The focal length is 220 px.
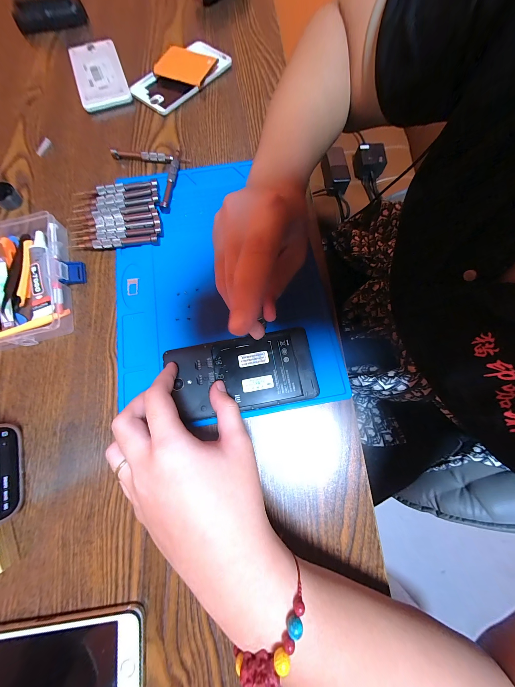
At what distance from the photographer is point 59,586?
0.182 metres

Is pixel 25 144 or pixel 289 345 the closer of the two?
pixel 289 345

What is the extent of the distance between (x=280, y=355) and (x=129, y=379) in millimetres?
155

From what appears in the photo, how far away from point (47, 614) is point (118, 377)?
0.634 feet

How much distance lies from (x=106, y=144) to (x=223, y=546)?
478mm

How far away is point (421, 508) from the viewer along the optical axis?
41.2 cm

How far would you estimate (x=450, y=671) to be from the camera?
132 mm

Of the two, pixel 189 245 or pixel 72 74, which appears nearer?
pixel 189 245

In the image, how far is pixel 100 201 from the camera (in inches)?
10.58

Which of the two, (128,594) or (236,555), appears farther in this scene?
(128,594)

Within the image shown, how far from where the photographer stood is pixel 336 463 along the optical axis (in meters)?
0.204

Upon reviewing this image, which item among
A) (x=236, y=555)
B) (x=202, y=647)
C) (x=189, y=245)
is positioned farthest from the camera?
(x=189, y=245)

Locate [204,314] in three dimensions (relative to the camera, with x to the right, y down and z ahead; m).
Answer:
(-0.058, -0.032, 0.241)

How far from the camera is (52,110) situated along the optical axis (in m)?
0.329

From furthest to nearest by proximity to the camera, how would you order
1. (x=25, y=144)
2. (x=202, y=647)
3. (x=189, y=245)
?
(x=25, y=144) > (x=189, y=245) > (x=202, y=647)

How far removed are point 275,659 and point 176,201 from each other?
40.0 centimetres

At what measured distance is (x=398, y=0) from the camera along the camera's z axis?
7.34 inches

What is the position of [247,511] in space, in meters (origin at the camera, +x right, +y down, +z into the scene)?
(-0.006, 0.106, 0.137)

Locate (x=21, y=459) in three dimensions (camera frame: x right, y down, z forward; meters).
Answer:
(-0.224, 0.110, 0.207)

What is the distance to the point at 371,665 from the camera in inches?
4.74

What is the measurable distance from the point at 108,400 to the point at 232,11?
694mm

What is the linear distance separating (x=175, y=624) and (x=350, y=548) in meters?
0.154

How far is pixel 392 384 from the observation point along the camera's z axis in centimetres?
31.4
